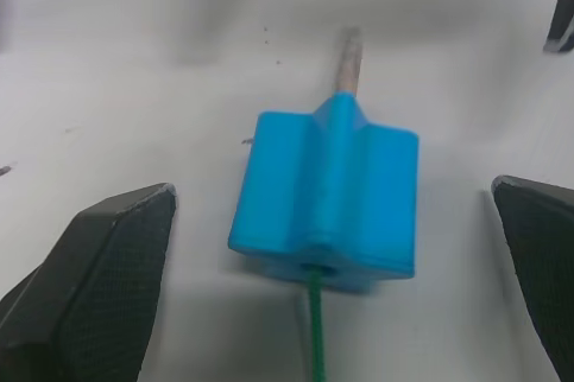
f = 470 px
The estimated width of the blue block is 1.3 inches.
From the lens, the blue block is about 3.1 inches away.
